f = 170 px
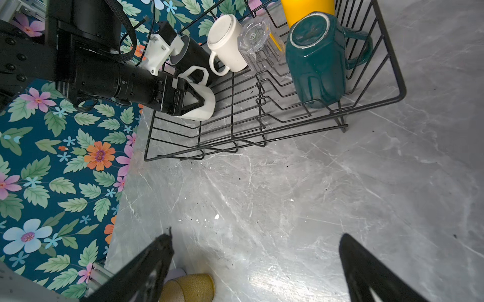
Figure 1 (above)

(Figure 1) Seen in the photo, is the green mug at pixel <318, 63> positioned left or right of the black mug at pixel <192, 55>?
right
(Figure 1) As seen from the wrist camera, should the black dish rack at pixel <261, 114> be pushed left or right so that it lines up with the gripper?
left
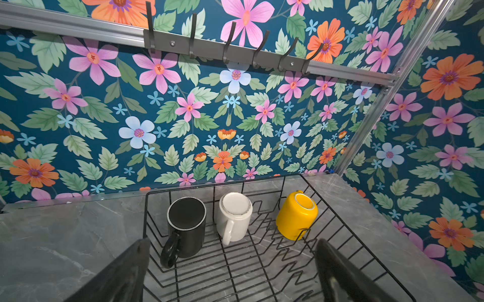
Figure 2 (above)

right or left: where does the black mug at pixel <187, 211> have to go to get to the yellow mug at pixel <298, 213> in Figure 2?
right
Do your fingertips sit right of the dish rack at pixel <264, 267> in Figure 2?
nope
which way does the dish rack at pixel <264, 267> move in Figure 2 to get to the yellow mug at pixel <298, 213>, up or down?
up
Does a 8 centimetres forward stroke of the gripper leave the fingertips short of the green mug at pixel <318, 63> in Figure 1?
yep
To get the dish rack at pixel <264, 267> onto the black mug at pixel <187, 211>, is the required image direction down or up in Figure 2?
up
